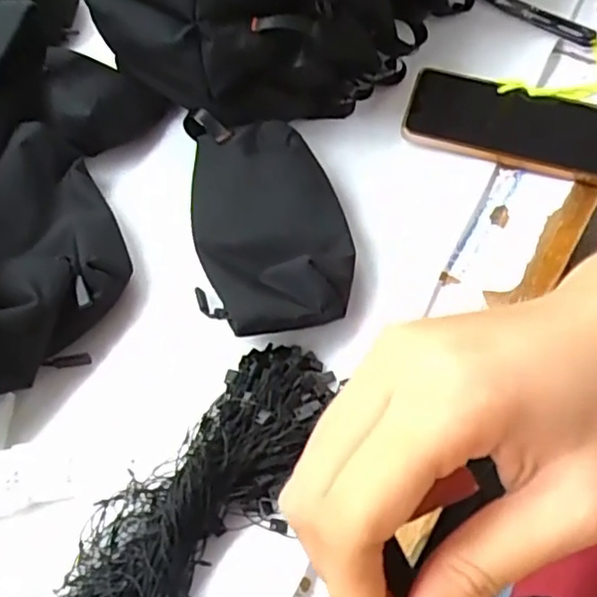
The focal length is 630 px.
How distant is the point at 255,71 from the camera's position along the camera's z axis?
0.461 metres

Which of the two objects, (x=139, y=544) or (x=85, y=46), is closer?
(x=139, y=544)

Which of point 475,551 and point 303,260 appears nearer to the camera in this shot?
point 475,551

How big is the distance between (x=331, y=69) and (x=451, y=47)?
0.125 meters

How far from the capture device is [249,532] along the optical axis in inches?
13.80

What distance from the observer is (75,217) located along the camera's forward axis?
1.479 ft

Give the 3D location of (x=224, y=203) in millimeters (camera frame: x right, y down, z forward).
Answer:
(-52, -67, 441)

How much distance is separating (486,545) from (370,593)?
31mm

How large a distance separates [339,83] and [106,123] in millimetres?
191

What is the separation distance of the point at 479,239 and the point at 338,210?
0.350 feet

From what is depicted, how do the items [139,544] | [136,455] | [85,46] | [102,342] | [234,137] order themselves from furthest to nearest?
[85,46], [234,137], [102,342], [136,455], [139,544]

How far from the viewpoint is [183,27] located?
1.442 feet

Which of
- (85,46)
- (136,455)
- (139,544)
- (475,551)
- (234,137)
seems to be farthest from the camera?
(85,46)

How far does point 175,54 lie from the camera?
1.491 feet

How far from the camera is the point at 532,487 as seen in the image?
0.153 m

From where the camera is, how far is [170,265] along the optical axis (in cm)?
44.8

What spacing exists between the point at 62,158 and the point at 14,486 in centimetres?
24.2

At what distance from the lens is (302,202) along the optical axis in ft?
1.438

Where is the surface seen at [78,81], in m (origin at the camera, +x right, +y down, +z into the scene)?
(-0.179, -0.177, 0.511)

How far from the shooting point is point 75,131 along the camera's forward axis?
0.490 meters

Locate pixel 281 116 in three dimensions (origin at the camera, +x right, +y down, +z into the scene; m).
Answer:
(-0.014, -0.146, 0.500)

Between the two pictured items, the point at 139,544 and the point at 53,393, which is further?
the point at 53,393
